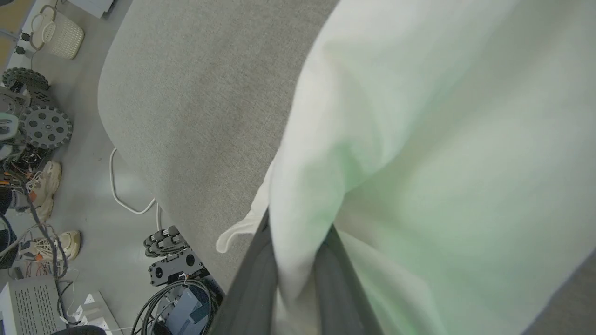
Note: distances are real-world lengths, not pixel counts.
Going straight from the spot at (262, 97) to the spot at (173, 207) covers 16.0 cm.
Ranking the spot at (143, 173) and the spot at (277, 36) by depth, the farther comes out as the spot at (143, 173).
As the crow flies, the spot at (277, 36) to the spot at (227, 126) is 9.4 cm.
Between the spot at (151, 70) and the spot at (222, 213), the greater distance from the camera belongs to the spot at (151, 70).
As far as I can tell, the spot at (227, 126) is 22.0 cm from the camera.
